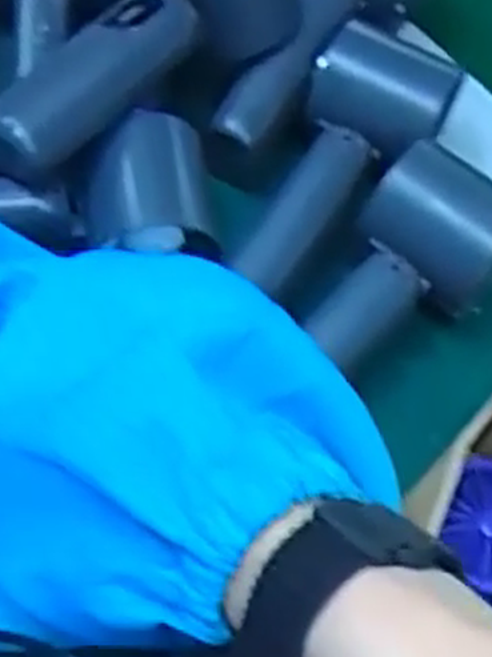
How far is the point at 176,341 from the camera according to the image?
284 millimetres

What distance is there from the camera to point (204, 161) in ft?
1.473

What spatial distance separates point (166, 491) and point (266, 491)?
2.4 cm

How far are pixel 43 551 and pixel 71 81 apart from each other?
19.6cm

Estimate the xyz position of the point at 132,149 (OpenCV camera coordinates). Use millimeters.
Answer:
(-46, -72, 426)

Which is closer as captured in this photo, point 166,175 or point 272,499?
point 272,499

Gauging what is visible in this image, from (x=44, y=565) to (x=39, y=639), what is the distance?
0.040 m

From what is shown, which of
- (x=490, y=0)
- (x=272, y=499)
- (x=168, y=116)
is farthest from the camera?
(x=490, y=0)

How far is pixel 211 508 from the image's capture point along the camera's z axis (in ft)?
0.828

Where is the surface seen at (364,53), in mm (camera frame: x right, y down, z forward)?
(49, -114, 446)

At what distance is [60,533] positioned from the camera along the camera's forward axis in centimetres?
27.6

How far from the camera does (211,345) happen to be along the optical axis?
28.6cm

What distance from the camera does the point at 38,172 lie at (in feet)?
1.288

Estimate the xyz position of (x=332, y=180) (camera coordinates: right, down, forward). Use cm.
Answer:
(3.5, -6.0, 43.7)

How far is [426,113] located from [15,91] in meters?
0.165

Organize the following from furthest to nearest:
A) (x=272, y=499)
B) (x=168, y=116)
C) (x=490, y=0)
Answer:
(x=490, y=0)
(x=168, y=116)
(x=272, y=499)

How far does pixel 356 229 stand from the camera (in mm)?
427

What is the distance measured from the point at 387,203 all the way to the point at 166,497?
200mm

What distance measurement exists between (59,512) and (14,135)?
16.5cm

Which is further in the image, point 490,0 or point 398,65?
point 490,0

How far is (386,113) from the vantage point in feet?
1.434

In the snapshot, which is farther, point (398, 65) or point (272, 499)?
point (398, 65)

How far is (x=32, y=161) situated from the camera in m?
0.389
